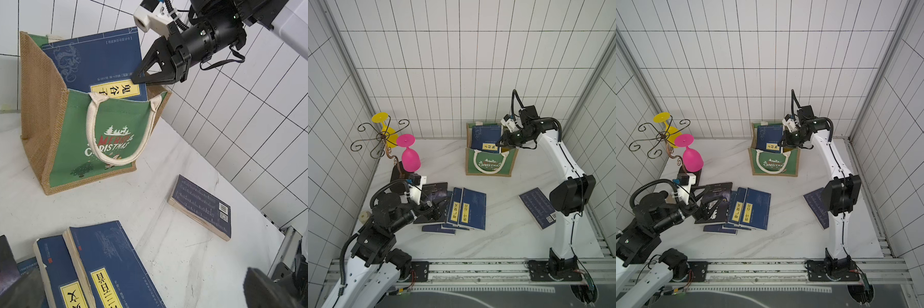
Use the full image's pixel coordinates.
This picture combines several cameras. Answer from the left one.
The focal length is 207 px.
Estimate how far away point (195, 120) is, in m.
0.89
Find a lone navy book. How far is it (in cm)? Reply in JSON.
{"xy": [201, 210], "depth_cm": 56.2}
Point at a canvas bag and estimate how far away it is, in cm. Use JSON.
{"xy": [121, 119], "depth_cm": 39.7}
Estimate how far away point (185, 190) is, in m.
0.60
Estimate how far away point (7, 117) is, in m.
0.54
